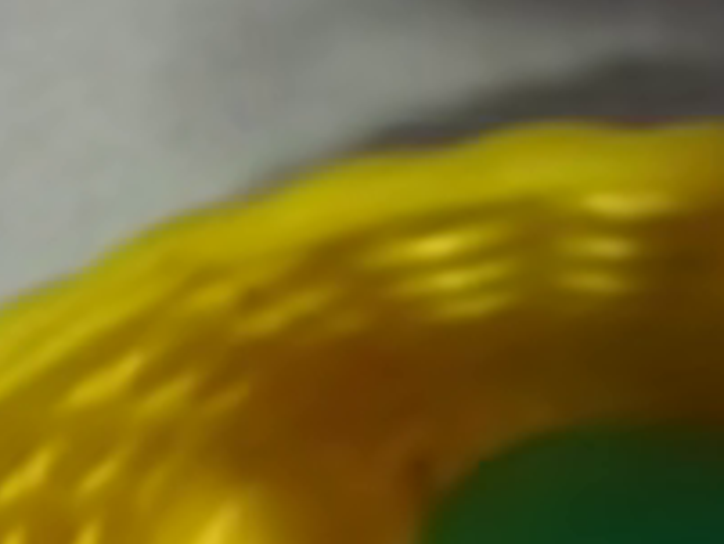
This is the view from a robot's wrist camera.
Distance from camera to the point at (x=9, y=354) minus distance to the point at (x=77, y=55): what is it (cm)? -11.0 cm
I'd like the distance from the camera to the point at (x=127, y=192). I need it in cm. 26.6 cm
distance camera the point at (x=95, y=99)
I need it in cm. 26.8 cm
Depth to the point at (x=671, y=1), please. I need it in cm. 23.9 cm
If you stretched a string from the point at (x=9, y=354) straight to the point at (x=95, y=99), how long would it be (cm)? 11.7 cm
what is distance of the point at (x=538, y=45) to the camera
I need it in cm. 24.6 cm
